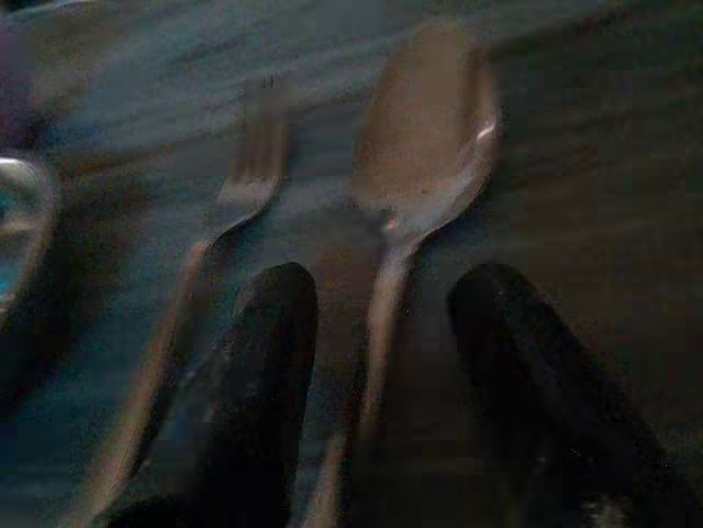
How long would a straight line from point (x=183, y=83) to the spoon at pixel (x=424, y=133) be? As the crow flies, point (x=183, y=83) to the spoon at pixel (x=424, y=133) is 158 millimeters.
Where in the image can you see a fork? (x=247, y=165)
